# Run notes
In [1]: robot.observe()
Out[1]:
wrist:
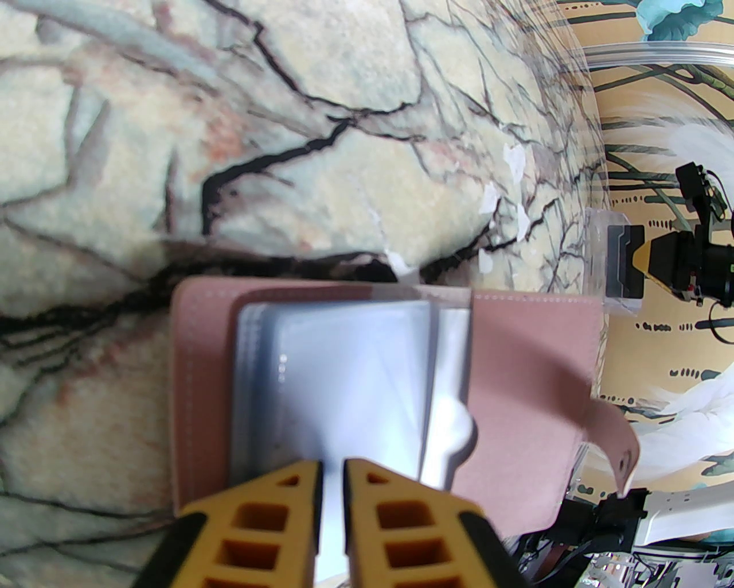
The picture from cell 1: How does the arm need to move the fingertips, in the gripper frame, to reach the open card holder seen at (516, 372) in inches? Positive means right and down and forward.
+2.8, +0.0, +1.1

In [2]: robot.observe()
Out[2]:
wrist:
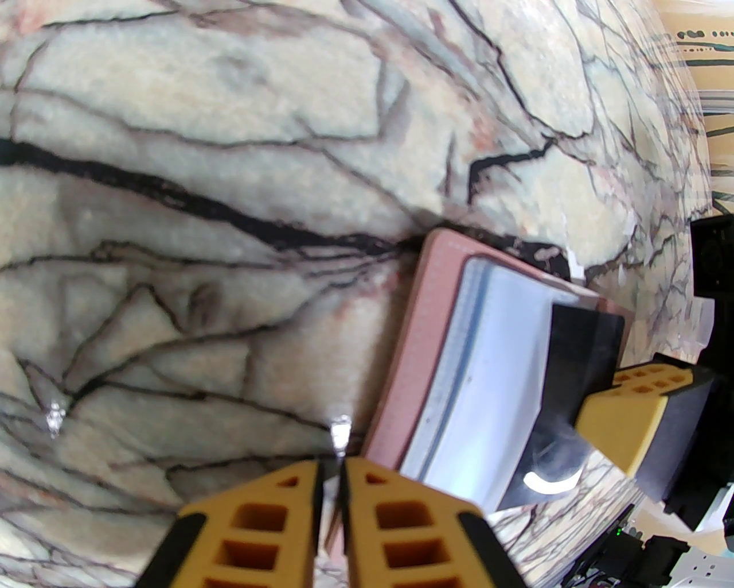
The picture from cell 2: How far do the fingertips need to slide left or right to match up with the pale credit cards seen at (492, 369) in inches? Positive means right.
+2.0

